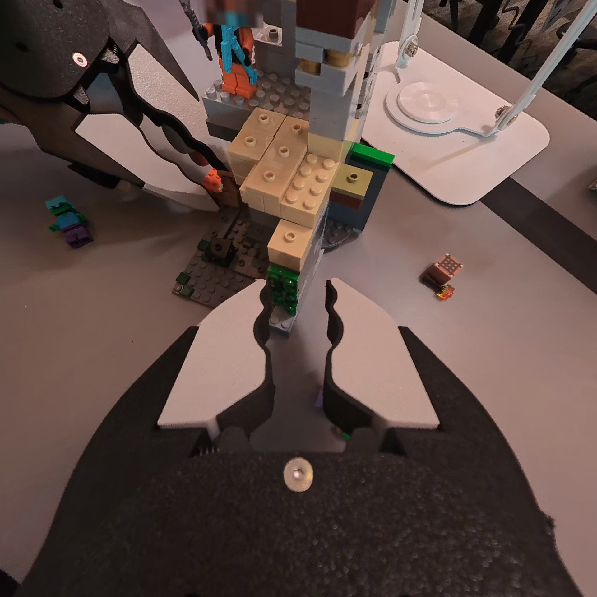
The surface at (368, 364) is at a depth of 8 cm.
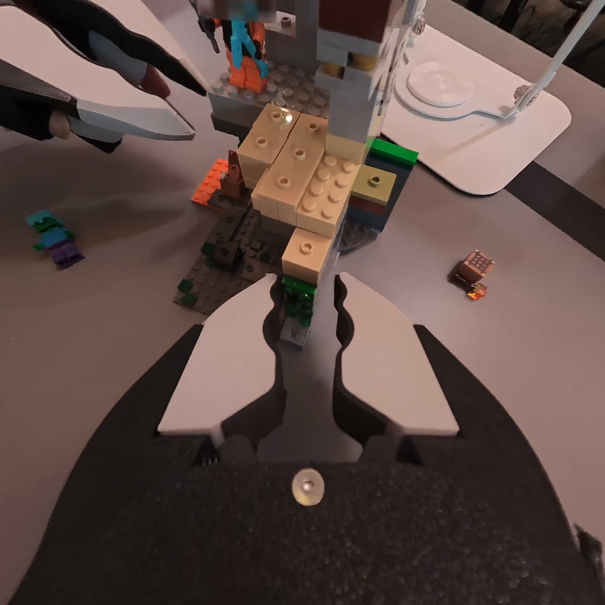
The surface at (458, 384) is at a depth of 7 cm.
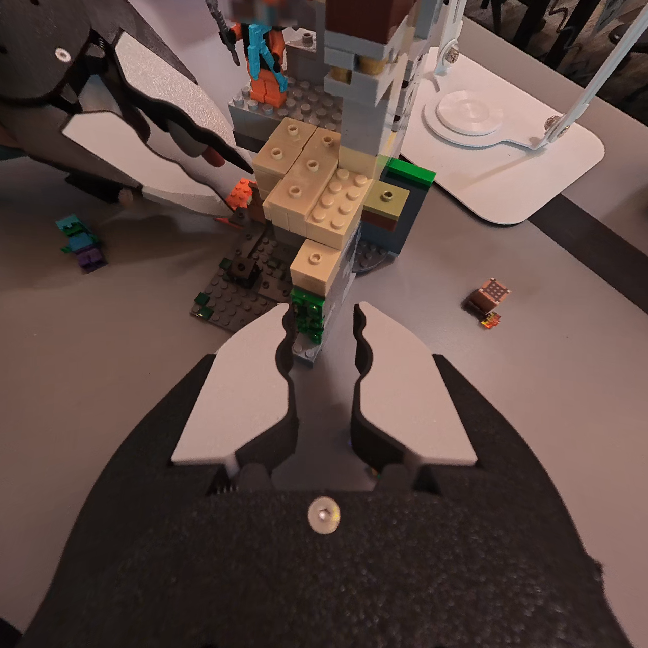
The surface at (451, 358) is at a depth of 19 cm.
